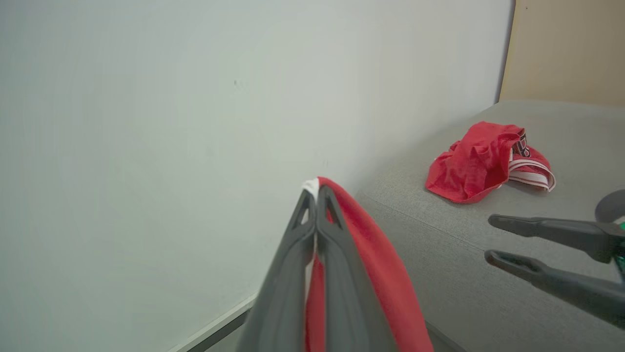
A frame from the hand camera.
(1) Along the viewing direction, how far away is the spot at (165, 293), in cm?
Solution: Close to 48.3 cm.
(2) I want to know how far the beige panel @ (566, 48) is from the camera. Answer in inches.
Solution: 37.3 in from the camera.
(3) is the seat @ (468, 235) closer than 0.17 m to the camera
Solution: No
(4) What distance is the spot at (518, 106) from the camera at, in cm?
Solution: About 81.6 cm from the camera.
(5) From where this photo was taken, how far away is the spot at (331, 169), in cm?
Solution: The camera is 68.9 cm from the spot at (331, 169).
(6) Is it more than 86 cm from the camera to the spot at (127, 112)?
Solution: No
